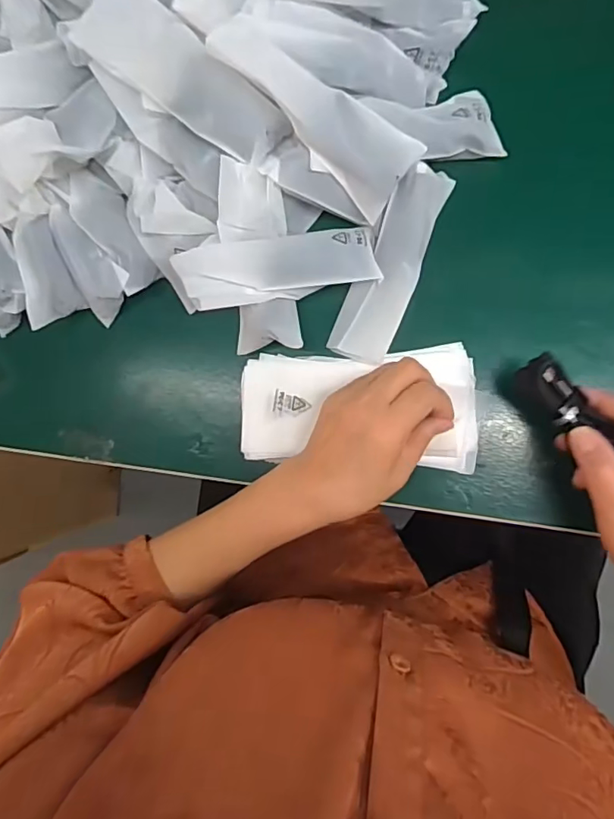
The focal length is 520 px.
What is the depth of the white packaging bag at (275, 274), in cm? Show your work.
Opposite edges: (180, 281), (374, 255)
True span ≈ 14.4 cm
Span in the image = √((374 - 180)² + (281 - 255)²) = 196 px
Distance from the camera = focal length × true span / span in the image = 520 × 14.4 / 196 = 38.2 cm
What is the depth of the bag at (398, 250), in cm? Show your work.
Opposite edges: (431, 168), (349, 357)
True span ≈ 14.9 cm
Span in the image = √((431 - 349)² + (357 - 168)²) = 206 px
Distance from the camera = focal length × true span / span in the image = 520 × 14.9 / 206 = 37.6 cm
